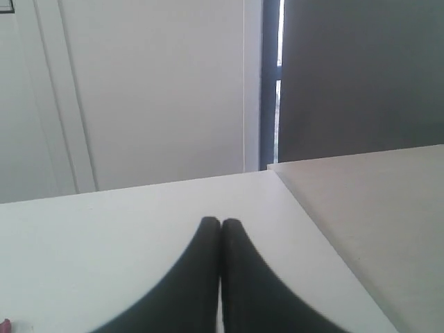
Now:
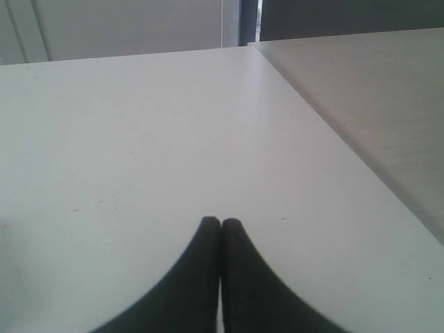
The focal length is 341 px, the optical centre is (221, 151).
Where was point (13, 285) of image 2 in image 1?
out of view
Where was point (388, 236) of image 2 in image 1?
out of view
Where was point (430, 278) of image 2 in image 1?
out of view
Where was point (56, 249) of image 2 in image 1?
out of view
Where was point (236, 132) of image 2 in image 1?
hidden
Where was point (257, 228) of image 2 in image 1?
out of view
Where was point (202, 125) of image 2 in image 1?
hidden
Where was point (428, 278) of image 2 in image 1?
out of view
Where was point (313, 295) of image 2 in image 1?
out of view
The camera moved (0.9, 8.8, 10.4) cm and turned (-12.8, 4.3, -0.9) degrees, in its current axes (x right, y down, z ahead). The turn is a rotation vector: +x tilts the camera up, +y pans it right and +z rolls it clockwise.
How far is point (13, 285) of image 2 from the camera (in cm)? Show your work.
Match in image 1: out of view, so can't triangulate
Depth ≈ 28.0 cm
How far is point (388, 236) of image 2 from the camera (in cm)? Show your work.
Match in image 1: out of view, so can't triangulate
Depth ≈ 30.0 cm
